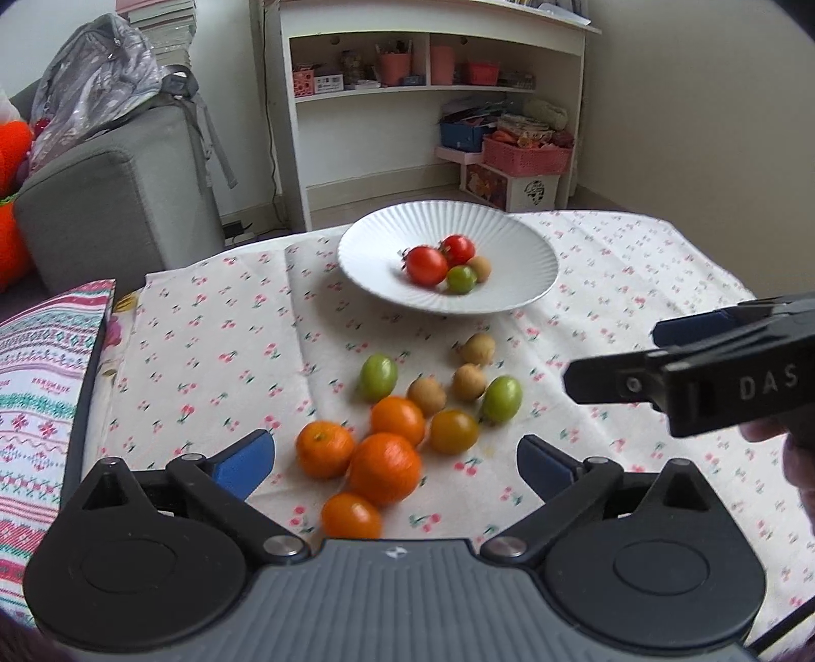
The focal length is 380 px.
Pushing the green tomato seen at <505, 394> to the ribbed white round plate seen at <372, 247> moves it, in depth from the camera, farther
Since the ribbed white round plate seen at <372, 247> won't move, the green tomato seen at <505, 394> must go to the left in the image to meet it.
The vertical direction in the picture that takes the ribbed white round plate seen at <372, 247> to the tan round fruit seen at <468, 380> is down.
